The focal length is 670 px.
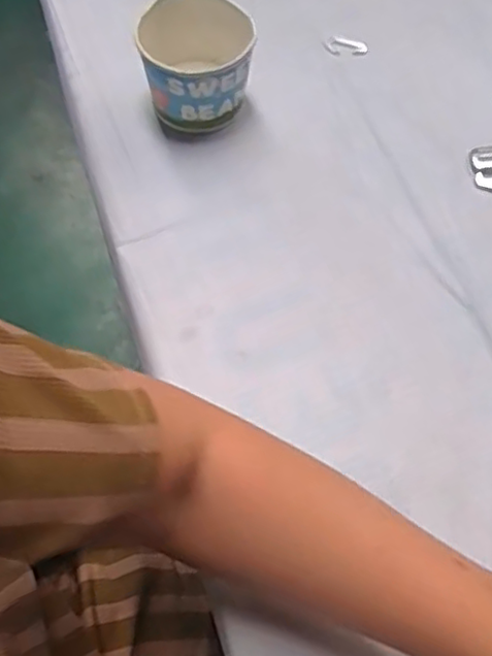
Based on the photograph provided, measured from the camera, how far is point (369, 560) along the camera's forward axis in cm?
31.3

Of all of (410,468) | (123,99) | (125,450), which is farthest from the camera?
(123,99)

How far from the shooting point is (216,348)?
478 mm

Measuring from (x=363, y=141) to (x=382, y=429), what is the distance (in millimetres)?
243

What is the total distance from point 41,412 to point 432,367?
310 mm

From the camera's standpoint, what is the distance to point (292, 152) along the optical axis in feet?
1.770

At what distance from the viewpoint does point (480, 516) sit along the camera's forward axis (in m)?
0.426

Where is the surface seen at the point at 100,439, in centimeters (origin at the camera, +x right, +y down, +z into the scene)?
(-5.6, 4.3, 25.7)

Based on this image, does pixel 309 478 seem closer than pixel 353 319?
Yes

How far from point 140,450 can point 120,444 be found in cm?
1.3

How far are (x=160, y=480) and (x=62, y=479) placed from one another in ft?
0.193

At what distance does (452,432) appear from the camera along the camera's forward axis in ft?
1.483

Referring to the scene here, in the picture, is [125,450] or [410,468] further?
[410,468]

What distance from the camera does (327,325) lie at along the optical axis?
1.582ft

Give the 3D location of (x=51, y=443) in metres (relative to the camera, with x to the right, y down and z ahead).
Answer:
(-0.068, 0.040, 0.235)

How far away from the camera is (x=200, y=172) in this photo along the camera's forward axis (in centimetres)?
54.3

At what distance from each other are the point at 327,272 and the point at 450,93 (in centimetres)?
21.8

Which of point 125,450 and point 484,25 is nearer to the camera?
point 125,450

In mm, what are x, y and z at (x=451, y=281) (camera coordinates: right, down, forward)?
(152, -35, 491)

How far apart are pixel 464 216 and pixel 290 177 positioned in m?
0.140

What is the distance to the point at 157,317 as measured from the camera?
0.483 meters

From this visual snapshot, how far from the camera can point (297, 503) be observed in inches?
12.54

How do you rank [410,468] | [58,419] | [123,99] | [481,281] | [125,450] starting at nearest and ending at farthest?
[58,419], [125,450], [410,468], [481,281], [123,99]
